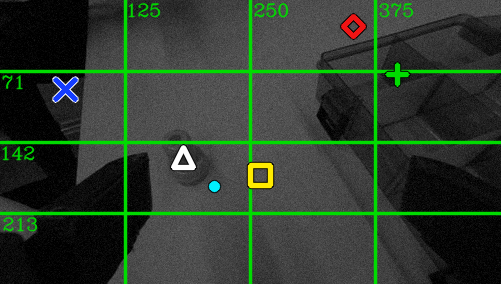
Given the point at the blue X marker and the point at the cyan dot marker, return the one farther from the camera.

the point at the blue X marker

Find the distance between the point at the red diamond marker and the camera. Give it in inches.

10.8 inches

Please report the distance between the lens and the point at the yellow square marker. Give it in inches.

7.1 inches

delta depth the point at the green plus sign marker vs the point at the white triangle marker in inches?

1.8 inches

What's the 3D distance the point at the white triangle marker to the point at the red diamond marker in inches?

9.2 inches

